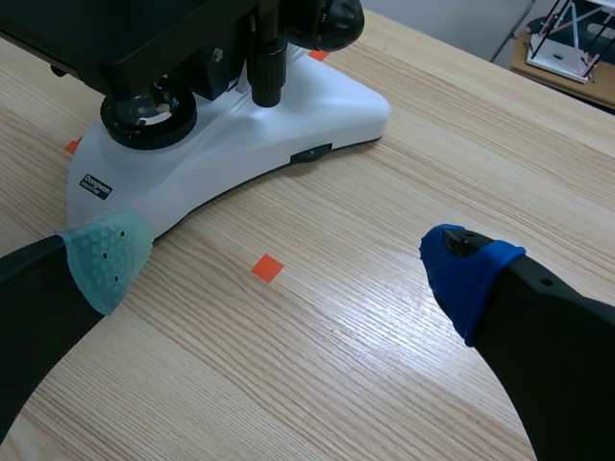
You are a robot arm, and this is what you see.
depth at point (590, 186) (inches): 15
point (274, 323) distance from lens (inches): 11
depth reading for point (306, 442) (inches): 10
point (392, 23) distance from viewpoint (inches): 20
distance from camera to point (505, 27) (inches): 52
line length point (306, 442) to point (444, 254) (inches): 8
